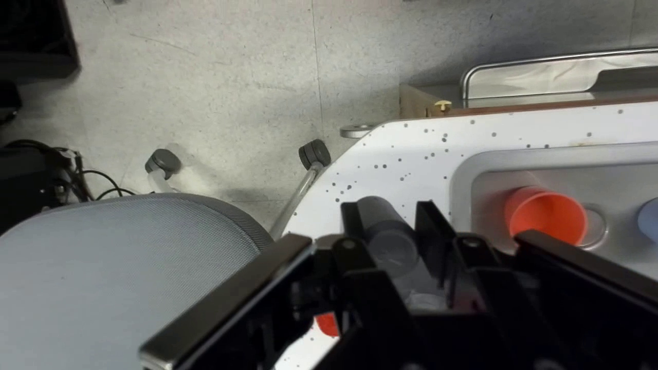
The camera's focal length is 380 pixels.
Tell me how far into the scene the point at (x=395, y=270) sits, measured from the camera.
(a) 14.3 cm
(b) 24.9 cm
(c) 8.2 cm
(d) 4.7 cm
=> a
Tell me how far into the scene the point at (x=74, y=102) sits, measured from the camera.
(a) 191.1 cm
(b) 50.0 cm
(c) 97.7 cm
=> c
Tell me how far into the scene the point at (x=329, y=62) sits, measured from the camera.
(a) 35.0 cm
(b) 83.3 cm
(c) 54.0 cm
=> b
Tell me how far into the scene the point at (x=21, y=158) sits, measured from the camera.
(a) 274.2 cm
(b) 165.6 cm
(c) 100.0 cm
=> c
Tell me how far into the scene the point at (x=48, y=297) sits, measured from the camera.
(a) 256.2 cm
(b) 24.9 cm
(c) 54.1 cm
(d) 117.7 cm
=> c
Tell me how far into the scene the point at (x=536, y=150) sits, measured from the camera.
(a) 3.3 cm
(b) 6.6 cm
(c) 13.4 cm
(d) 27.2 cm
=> d
